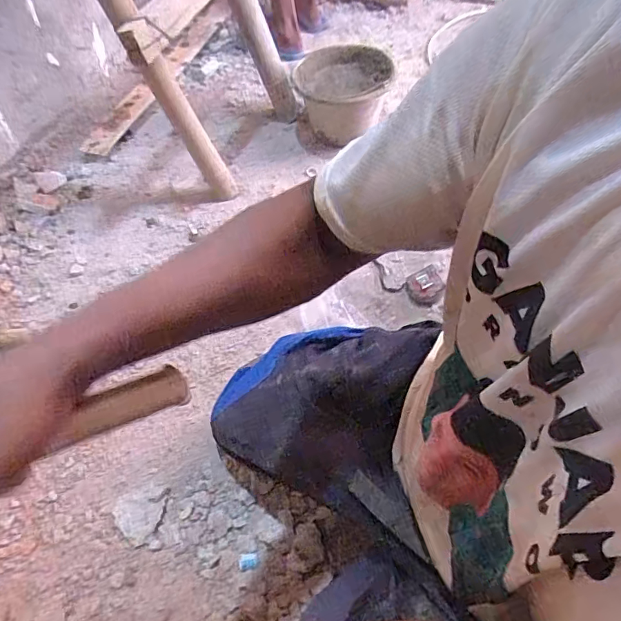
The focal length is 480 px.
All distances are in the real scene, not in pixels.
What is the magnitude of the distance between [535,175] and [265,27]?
1.750 metres

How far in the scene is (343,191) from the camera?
12.93 inches

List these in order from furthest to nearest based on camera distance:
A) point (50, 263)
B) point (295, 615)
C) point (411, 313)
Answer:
point (50, 263), point (411, 313), point (295, 615)

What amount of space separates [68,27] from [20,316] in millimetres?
847

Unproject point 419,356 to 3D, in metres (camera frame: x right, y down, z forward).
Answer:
(0.136, 0.058, 0.606)

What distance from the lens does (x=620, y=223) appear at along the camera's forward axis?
196mm

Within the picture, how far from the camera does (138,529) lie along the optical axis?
74.1 cm

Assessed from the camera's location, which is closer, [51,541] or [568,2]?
[568,2]

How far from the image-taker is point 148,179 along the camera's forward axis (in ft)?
4.033

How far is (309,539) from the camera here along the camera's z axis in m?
0.725

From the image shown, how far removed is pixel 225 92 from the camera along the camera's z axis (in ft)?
4.709

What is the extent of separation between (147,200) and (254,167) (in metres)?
0.276

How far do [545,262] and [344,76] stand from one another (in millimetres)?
1117

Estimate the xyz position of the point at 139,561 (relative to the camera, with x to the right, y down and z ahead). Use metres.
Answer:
(-0.254, 0.372, 0.716)

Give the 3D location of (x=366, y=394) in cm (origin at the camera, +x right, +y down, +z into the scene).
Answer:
(7.0, 10.4, 60.0)

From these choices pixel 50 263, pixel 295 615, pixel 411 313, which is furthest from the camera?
pixel 50 263

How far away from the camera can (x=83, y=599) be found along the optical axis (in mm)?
684

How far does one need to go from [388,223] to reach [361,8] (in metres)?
1.675

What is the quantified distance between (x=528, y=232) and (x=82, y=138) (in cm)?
140.9

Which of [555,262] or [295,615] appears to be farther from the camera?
[295,615]

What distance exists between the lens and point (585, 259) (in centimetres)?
20.9

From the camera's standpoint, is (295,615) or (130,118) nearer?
(295,615)

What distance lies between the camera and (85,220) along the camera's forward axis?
3.801ft
